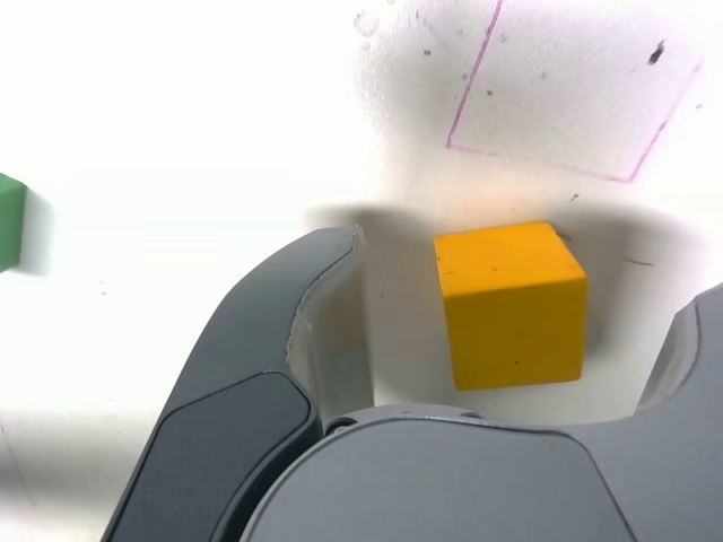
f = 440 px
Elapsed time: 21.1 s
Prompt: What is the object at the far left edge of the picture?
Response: Part of a green block

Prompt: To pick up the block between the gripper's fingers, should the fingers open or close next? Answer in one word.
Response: Close

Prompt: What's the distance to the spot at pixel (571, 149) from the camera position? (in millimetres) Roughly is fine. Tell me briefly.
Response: 142 mm or so.

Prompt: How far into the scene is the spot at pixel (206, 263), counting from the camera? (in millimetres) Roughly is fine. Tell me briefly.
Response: Approximately 176 mm.

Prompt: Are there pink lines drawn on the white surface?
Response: Yes, there are pink lines on the surface.

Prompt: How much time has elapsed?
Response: The elapsed time is 21.1 seconds.

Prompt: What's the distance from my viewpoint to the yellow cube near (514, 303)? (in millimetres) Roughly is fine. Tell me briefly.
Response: Estimated at 128 mm.

